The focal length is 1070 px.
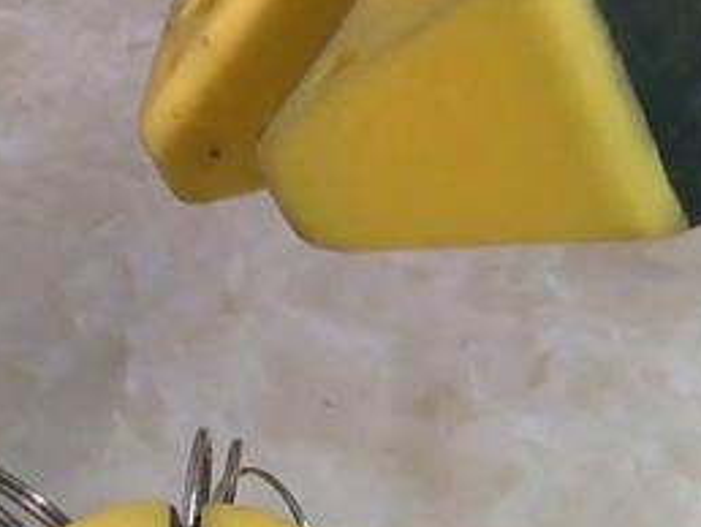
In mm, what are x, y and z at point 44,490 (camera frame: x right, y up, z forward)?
(-98, -73, 340)

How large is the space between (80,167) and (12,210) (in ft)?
0.138

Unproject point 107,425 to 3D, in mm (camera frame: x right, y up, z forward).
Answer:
(-83, -55, 363)

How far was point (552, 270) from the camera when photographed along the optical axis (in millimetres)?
460

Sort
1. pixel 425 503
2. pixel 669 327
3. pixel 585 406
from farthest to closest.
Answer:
pixel 669 327 > pixel 585 406 > pixel 425 503

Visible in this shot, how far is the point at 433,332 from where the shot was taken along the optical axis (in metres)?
0.421

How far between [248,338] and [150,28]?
0.232 metres

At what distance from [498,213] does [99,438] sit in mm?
273

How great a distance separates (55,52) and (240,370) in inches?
9.13

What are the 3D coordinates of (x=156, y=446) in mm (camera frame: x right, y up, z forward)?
(-66, -62, 360)

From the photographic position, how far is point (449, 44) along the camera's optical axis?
0.103 meters

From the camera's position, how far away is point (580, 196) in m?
0.109

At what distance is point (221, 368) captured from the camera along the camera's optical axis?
1.282 ft

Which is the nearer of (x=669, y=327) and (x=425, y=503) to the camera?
(x=425, y=503)

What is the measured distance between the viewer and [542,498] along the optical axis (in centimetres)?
37.1

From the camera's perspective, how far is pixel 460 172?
0.110 meters

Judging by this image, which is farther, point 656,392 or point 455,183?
point 656,392

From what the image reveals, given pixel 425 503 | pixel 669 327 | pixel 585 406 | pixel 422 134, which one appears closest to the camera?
pixel 422 134

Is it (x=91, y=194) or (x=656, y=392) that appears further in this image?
(x=91, y=194)

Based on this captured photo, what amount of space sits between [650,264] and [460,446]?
0.457 ft

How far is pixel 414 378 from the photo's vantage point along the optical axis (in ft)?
1.320

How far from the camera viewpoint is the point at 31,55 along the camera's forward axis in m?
0.529
